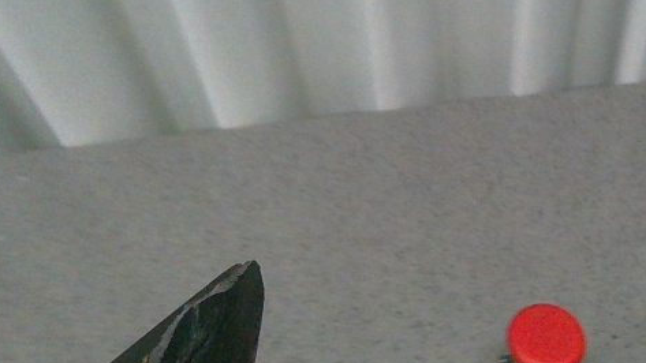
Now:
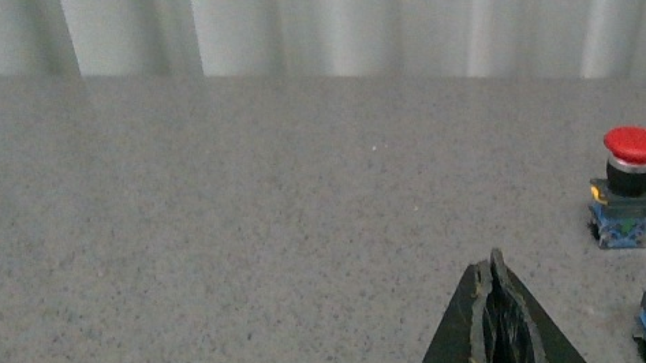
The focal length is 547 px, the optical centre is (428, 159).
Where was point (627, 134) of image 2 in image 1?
[534, 324]
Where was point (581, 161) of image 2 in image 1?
[502, 263]
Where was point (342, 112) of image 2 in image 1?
[222, 201]
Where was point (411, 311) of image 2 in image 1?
out of view
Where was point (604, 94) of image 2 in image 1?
[536, 123]
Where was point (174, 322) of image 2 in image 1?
out of view
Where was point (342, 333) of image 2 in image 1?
out of view
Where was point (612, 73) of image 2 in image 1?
[547, 83]
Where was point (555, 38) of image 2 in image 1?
[475, 53]
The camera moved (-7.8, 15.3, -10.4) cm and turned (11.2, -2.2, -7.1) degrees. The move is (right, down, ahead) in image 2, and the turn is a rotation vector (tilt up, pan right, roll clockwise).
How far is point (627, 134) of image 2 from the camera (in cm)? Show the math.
In image 1: (534, 324)
Lens distortion: small
Without the rotation = (534, 324) rotated by (-11.2, 2.2, 7.1) degrees = (536, 466)
Parallax in y = 466 - 134 = 332 px
Pixels from centre = 466 - 159 = 307 px
Depth = (focal length · move down - pixels from centre · move ahead) / parallax = (547 · 15.3 - 307 · (-10.4)) / 332 = (8369.1 - (-3192.8)) / 332 = 11561.9 / 332 = 34.8 cm
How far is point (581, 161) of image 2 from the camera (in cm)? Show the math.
In image 1: (502, 263)
Lens distortion: small
Without the rotation = (502, 263) rotated by (-11.2, 2.2, 7.1) degrees = (507, 391)
Parallax in y = 391 - 161 = 230 px
Pixels from centre = 391 - 159 = 232 px
Depth = (focal length · move down - pixels from centre · move ahead) / parallax = (547 · 15.3 - 232 · (-10.4)) / 230 = (8369.1 - (-2412.8)) / 230 = 10781.9 / 230 = 46.9 cm
